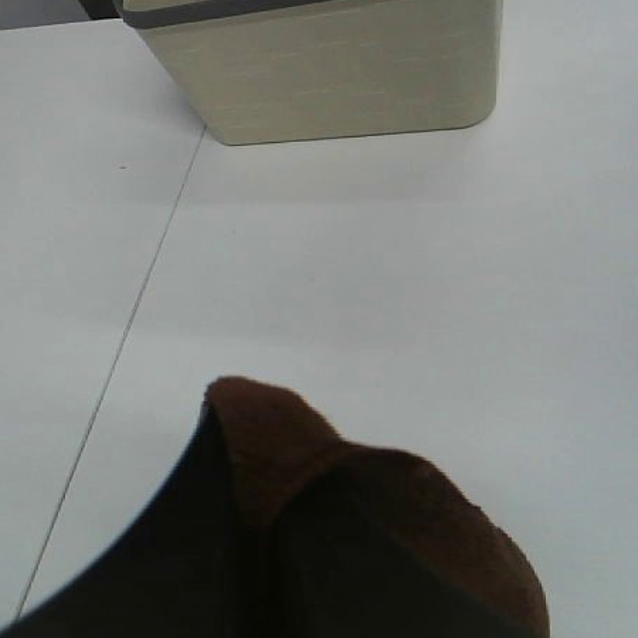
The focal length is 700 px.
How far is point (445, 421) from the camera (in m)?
0.57
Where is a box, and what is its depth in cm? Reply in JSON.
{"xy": [332, 58], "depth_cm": 65.6}
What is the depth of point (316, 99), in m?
0.71
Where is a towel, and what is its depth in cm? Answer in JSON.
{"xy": [360, 539], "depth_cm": 7.6}
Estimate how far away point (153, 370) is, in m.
0.70
